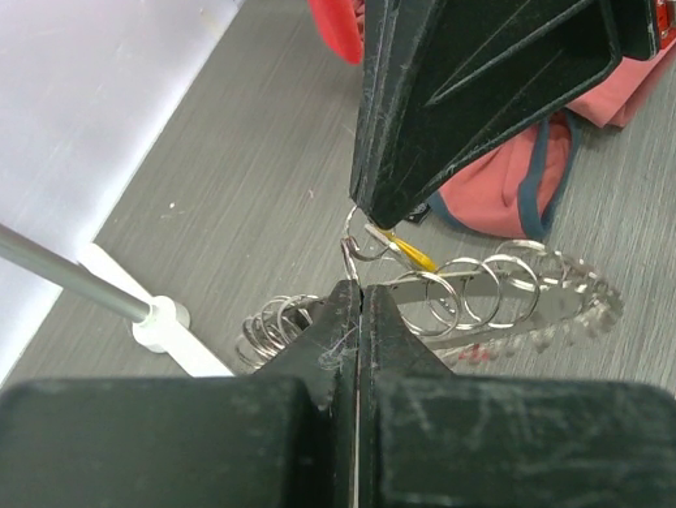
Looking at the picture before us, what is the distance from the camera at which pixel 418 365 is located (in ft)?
0.29

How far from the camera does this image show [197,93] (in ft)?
2.52

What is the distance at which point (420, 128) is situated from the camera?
0.13 meters

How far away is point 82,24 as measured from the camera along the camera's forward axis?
663mm

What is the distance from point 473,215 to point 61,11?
0.57m

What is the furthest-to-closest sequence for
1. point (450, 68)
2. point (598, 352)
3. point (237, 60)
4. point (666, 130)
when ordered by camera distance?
point (237, 60) → point (666, 130) → point (598, 352) → point (450, 68)

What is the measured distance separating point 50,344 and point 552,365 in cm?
60.1

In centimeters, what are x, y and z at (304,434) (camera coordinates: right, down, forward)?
(-0.3, 1.6, 4.5)

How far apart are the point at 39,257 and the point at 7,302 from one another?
0.29m

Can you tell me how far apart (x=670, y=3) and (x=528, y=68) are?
36 millimetres

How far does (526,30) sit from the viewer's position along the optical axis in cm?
12.5

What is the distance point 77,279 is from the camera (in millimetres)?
480

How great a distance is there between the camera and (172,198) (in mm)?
689

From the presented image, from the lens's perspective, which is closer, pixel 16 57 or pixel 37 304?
pixel 16 57

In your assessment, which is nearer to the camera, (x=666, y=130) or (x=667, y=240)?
(x=667, y=240)

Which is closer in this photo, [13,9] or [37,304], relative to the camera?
[13,9]

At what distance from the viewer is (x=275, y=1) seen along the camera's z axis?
788 mm

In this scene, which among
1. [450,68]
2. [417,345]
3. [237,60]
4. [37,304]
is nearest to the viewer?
[417,345]

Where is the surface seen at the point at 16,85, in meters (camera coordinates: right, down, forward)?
(-0.387, -0.204, 0.622)

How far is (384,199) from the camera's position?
0.14 metres

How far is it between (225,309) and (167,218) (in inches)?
7.06

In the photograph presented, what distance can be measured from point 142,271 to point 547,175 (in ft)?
1.61

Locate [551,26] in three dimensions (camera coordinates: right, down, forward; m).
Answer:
(0.053, -0.056, 0.121)
